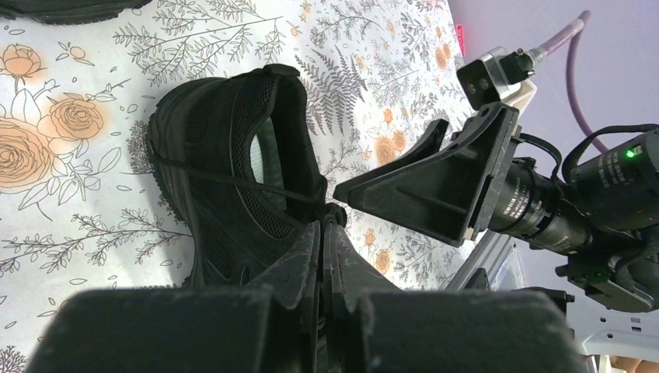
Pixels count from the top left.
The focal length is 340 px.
Question: From where the camera sits, does the point at x=443, y=277 lie nearer than the point at x=136, y=182? Answer in JSON.
Answer: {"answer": false}

Question: Along the viewing direction, how far away is the point at x=127, y=48, in cm? Answer in JSON.
Answer: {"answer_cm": 23.5}

Question: In this picture, how far from the camera is the point at x=170, y=116, in cm? Answer in JSON.
Answer: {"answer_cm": 21.7}

Question: the depth at the point at x=82, y=169, in cm? Answer in JSON.
Answer: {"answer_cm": 20.9}

Question: depth check: the point at x=514, y=175 vs the point at x=40, y=169, which is farther
Answer in JSON.
Answer: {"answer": "point at x=514, y=175"}

Question: Say how far the point at x=170, y=116 is from the point at x=127, y=48. I need it in cm. Answer in JSON.
Answer: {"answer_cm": 6.9}

Question: How far off is the point at x=40, y=169 from the point at x=136, y=182, in cm? Answer in JSON.
Answer: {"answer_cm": 5.1}

